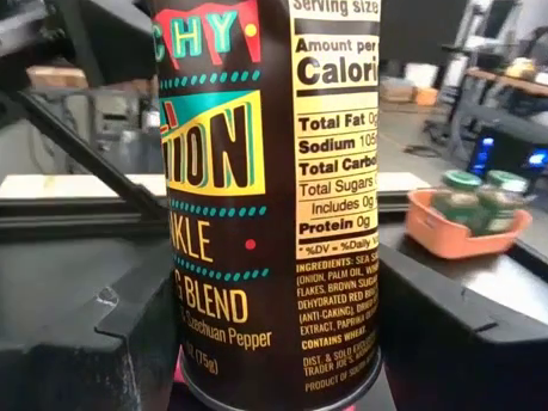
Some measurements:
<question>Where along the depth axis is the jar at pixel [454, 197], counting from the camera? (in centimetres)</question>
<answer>51</answer>
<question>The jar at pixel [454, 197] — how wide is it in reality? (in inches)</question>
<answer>2</answer>
